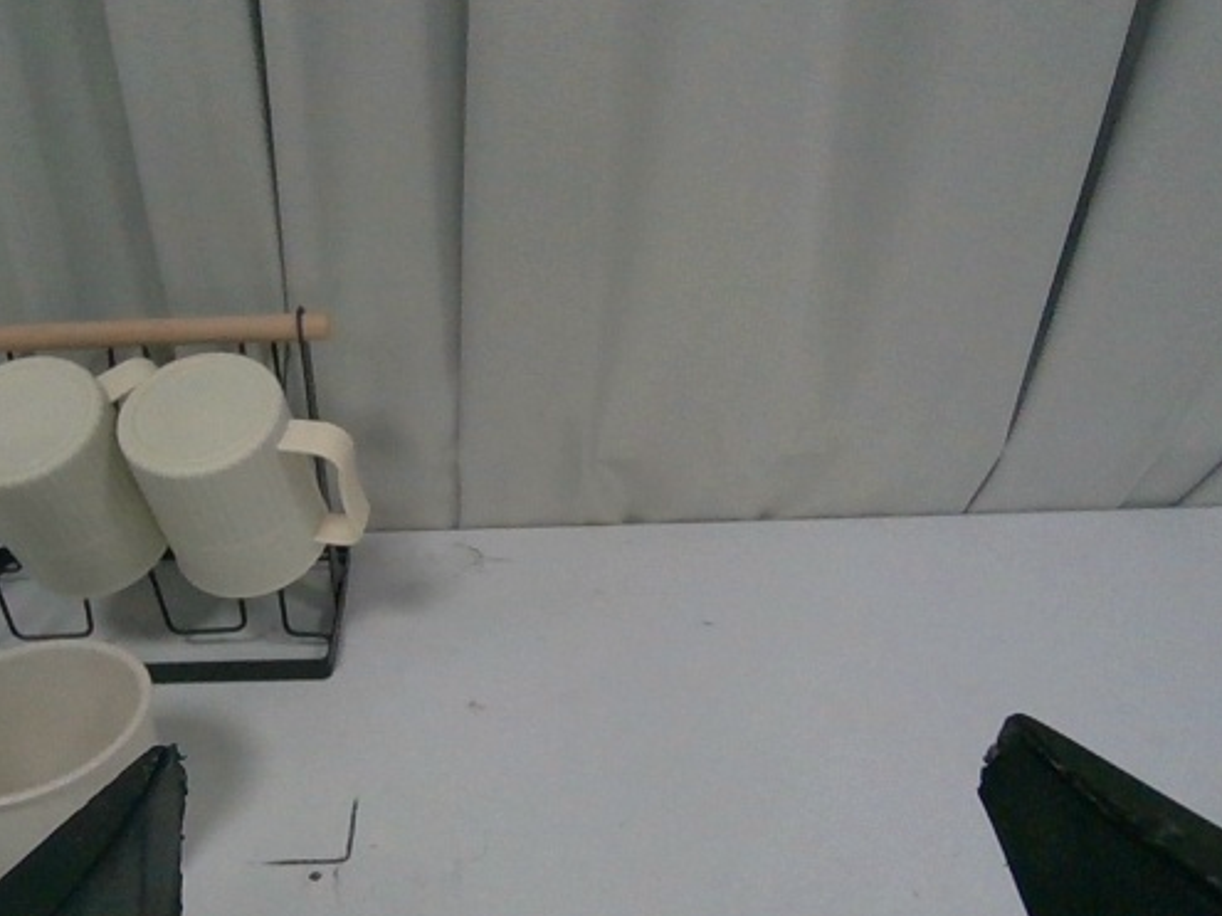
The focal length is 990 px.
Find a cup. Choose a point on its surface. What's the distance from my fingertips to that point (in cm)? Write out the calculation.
Where the fingertips would meet: at (542, 751), depth ≈ 10.0 cm
Cup: at (213, 445), depth ≈ 42.0 cm
Forward = object depth - fingertip depth = 42.0 - 10.0 = 32.0 cm
Right of the fingertips ≈ -11.5 cm
Down from the fingertips ≈ -5.9 cm
Straight-line distance = √(forward² + right² + down²) = √(32.0² + (-11.5)² + (-5.9)²) = 34.5 cm
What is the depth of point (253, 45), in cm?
45.8
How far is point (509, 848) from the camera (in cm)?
42.0
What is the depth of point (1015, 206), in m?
0.507
